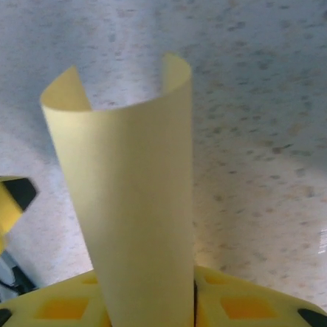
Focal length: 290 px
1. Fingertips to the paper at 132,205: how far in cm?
5.4
